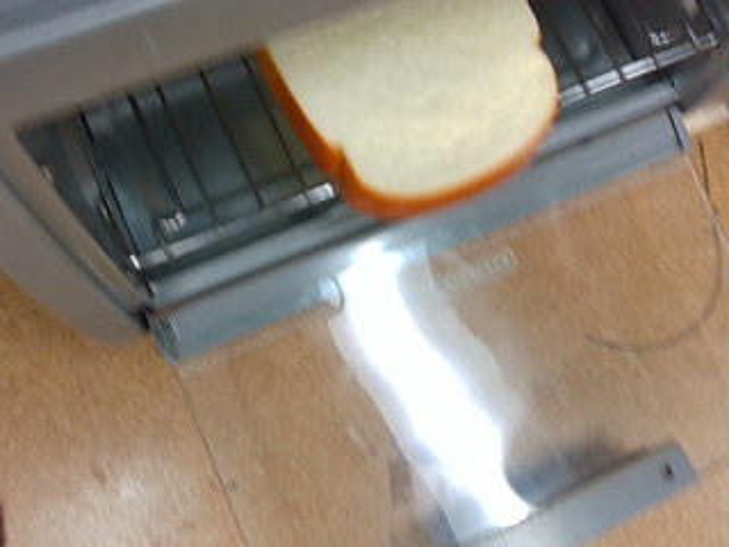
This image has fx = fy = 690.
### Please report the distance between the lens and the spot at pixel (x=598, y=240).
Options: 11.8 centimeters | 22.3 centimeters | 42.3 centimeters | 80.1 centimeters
42.3 centimeters

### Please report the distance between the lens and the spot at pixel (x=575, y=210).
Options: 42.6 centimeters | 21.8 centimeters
42.6 centimeters

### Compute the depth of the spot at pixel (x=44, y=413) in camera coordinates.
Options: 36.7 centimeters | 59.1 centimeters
36.7 centimeters

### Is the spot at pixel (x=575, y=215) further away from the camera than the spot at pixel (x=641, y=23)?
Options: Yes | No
Yes

